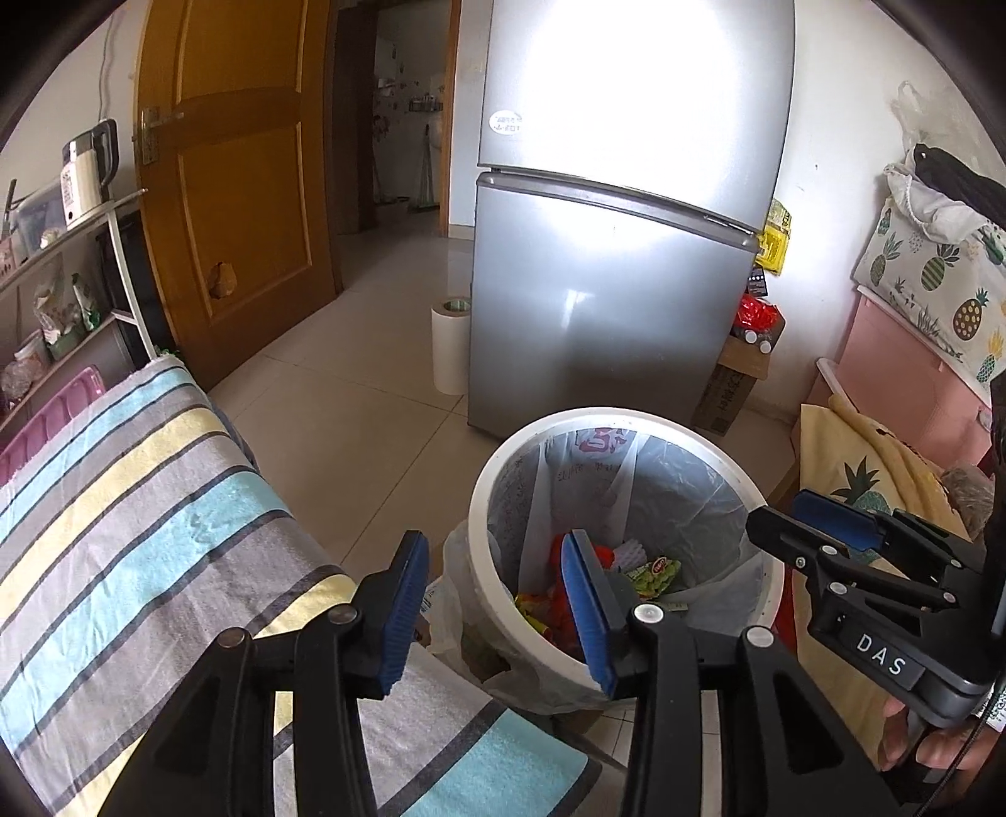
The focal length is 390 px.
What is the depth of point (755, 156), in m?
0.352
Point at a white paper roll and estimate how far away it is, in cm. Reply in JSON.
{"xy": [452, 313], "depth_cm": 93.6}
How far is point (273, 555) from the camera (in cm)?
17.1
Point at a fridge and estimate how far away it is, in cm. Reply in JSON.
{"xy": [634, 123], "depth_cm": 39.9}
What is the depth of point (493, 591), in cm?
21.2
